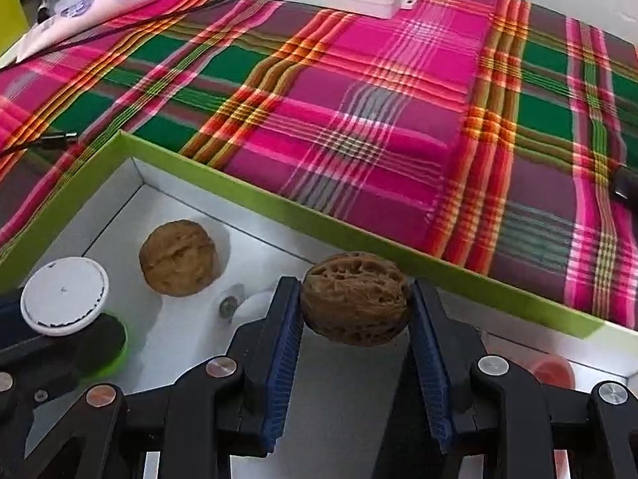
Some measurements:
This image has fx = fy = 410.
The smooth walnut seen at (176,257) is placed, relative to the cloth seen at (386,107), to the left in this shot.
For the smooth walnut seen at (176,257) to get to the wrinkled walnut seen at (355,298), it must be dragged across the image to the right.
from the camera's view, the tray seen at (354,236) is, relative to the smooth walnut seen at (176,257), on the right.
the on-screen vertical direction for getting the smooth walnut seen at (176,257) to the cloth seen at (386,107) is up
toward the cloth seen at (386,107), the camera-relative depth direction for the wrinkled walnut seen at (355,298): farther
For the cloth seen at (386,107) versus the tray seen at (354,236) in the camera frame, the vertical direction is up.
